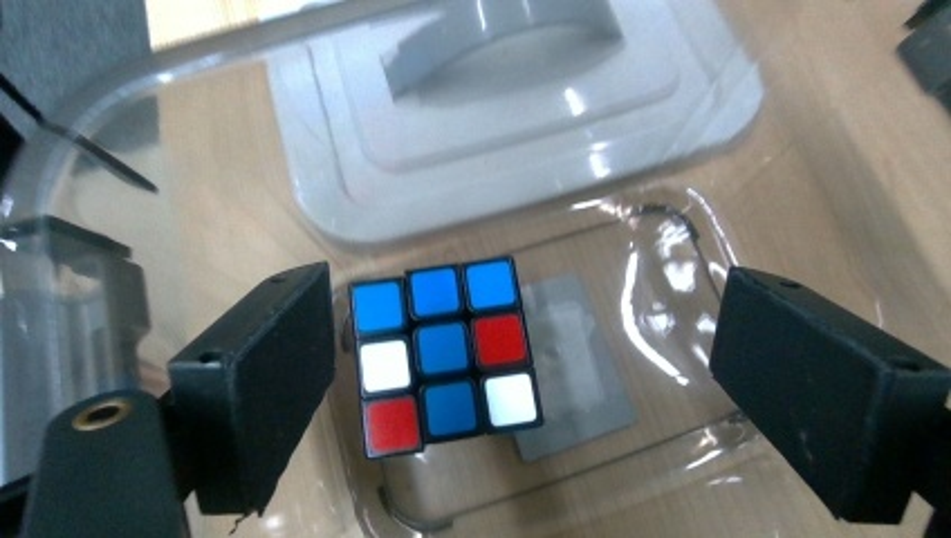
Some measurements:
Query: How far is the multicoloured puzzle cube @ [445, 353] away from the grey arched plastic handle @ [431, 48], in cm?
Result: That's roughly 18.0 cm.
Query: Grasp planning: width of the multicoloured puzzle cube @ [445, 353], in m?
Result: I'd put it at 0.054 m.
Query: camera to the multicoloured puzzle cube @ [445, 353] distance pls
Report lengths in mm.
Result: Somewhere near 155 mm.
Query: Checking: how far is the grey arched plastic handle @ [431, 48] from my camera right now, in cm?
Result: That's 26.0 cm.
